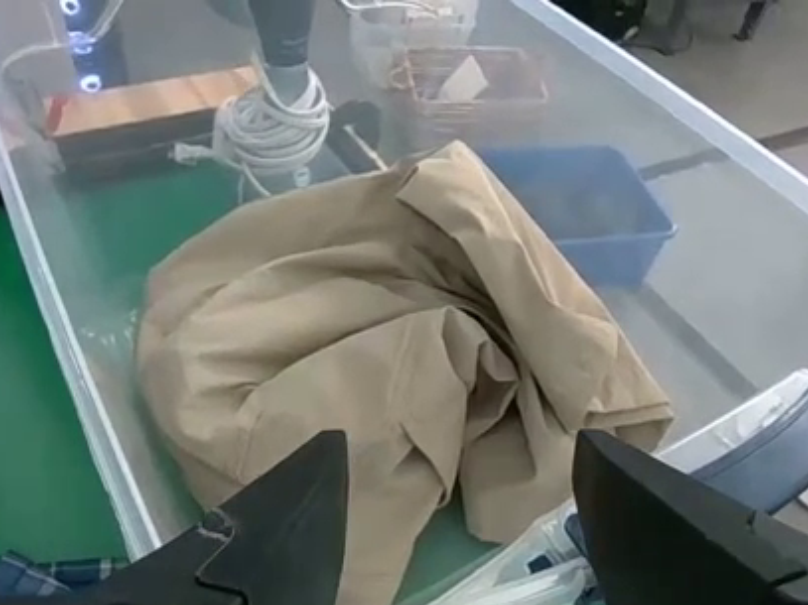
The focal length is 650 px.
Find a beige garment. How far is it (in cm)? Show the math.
Position in the image: (372, 308)
Endpoints: (196, 493), (557, 252)
Size in the image = √((557 − 196)² + (493 − 252)²) = 434 px
True size ≈ 26.0 cm
Depth = focal length × true size ÷ size in the image = 650 × 26.0 ÷ 434 = 38.9 cm
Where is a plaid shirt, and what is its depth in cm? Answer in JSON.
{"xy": [6, 576], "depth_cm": 33.7}
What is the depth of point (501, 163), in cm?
46.8
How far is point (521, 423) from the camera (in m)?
0.416
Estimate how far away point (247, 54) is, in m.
0.578
